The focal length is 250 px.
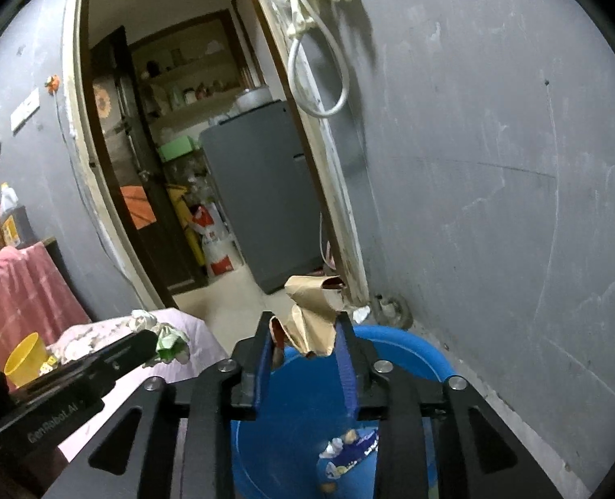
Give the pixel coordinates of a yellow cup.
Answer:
(24, 357)

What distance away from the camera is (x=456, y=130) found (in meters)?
0.37

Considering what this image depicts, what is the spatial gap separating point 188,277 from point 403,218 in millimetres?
1369

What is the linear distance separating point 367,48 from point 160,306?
99.3 cm

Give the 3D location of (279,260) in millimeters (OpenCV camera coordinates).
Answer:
(-136, 51, 1193)

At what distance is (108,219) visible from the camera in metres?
0.57

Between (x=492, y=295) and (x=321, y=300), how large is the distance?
1.710ft

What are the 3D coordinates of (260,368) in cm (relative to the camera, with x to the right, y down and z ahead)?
(-1.6, 4.0, 7.7)

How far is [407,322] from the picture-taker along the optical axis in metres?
0.80

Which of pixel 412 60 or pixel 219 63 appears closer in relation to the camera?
pixel 412 60

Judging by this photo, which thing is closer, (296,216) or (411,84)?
(411,84)

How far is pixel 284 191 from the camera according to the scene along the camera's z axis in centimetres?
108.4

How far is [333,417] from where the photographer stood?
14.90 inches

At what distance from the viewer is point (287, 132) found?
3.334 feet

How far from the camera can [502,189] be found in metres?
0.33

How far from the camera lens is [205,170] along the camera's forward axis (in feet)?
4.66

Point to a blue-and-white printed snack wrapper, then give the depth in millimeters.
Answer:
[351, 450], 350 millimeters

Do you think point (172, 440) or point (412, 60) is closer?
point (172, 440)

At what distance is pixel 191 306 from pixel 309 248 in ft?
2.63
